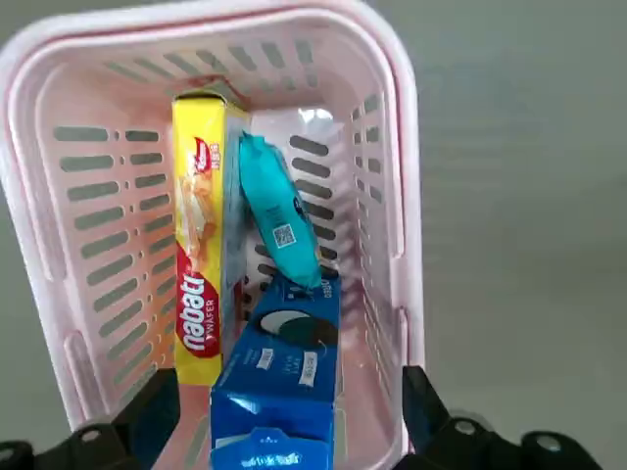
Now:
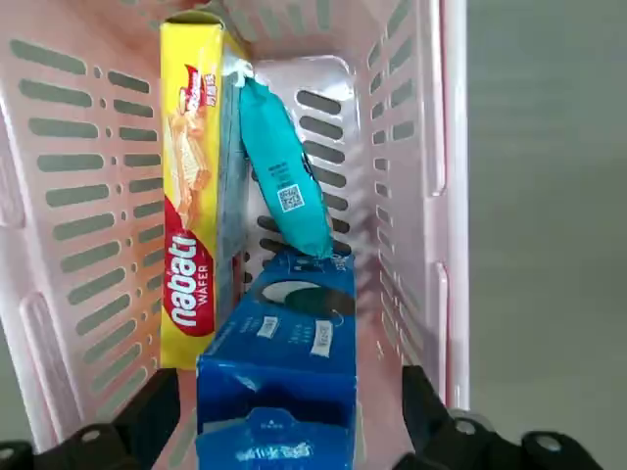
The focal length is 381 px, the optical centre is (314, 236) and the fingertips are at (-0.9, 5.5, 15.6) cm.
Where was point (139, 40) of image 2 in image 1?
[151, 101]
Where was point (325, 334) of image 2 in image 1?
[311, 365]
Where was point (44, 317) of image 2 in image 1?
[82, 349]
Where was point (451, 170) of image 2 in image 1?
[408, 241]
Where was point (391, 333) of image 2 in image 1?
[372, 351]
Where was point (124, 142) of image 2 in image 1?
[140, 190]
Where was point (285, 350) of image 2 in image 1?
[278, 380]
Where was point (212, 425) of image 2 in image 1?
[222, 440]
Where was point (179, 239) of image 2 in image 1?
[190, 279]
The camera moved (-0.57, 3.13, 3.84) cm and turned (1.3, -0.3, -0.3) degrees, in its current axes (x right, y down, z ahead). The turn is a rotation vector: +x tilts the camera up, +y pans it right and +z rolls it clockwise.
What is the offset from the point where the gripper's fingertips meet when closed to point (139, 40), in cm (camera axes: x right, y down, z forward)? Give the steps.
Match in image 1: (151, 101)
Lens distortion: small
Without the rotation = (151, 101) rotated by (-1.3, 0.3, 0.3) degrees = (155, 110)
Parallax in y = 110 − 40 = 70 px
Pixels from centre = 110 − 236 = -126 px
Depth = (focal length × move down − pixels from centre × move ahead) / parallax = (381 × 3.13 − (-126) × 3.84) / 70 = (1192.53 − (-483.84)) / 70 = 1676.37 / 70 = 23.9 cm
Right of the camera ≈ -11.1 cm
Down from the camera ≈ -12.5 cm
Offset = (right, down, depth) − fingertips = (-11.1, -12.5, 23.9) − (-0.9, 5.5, 15.6) = (-10.2, -18.0, 8.3) cm
Would the fingertips close on that exact spot? no
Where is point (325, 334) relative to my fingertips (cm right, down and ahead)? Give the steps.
Match in image 1: (311, 365)
Lens distortion: small
Without the rotation = (311, 365) rotated by (-1.3, 0.3, 0.3) degrees = (312, 375)
Parallax in y = 375 − 334 = 41 px
Pixels from centre = 375 − 236 = 139 px
Depth = (focal length × move down − pixels from centre × move ahead) / parallax = (381 × 3.13 − 139 × 3.84) / 41 = (1192.53 − 533.76) / 41 = 658.77 / 41 = 16.1 cm
Right of the camera = (x − centre x) × depth / focal length = (325 − 314) × 16.1 / 381 = 0.5 cm
Down from the camera = (y − centre y) × depth / focal length = (334 − 236) × 16.1 / 381 = 4.1 cm
Offset = (right, down, depth) − fingertips = (0.5, 4.1, 16.1) − (-0.9, 5.5, 15.6) = (1.4, -1.4, 0.5) cm
Would the fingertips close on that exact spot? maybe
